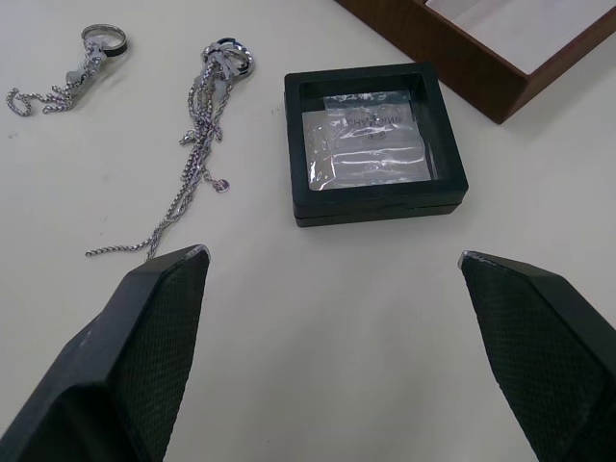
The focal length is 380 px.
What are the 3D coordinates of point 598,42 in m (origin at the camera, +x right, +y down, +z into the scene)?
(0.153, -0.098, 0.194)

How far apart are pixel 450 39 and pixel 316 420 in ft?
0.56

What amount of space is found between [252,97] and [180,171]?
53mm

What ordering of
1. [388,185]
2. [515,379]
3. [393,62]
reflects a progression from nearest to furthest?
[515,379], [388,185], [393,62]

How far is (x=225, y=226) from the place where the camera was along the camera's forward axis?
0.16 m

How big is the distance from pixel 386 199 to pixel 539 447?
0.10 m

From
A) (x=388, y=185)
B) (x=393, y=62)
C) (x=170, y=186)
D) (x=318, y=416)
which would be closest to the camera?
(x=318, y=416)

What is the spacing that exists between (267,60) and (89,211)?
117 millimetres

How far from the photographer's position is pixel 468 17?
0.667 ft

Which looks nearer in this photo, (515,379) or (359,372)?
(515,379)

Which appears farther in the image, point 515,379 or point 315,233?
point 315,233

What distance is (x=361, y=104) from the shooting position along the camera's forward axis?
17.7cm

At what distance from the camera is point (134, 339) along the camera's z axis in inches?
2.37

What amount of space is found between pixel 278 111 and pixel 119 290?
0.14 metres

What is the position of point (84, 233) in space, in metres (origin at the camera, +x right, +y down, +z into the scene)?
(-0.098, 0.001, 0.164)

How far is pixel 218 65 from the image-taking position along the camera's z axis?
190 millimetres

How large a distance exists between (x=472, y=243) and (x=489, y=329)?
0.239 feet

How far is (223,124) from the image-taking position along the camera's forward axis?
0.607 ft

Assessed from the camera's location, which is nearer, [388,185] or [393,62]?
[388,185]

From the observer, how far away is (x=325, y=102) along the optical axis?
17.8 cm

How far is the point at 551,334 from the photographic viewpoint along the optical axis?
0.220ft

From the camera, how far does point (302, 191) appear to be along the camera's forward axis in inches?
5.95

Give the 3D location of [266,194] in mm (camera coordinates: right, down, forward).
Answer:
(-18, -16, 169)
